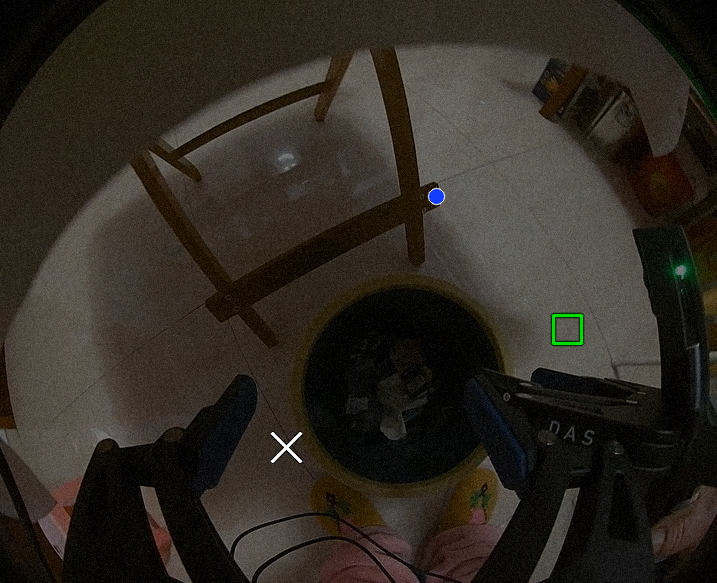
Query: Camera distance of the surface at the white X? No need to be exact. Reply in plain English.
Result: Around 19 inches.
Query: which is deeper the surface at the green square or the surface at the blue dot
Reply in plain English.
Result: The surface at the green square is the farther one.
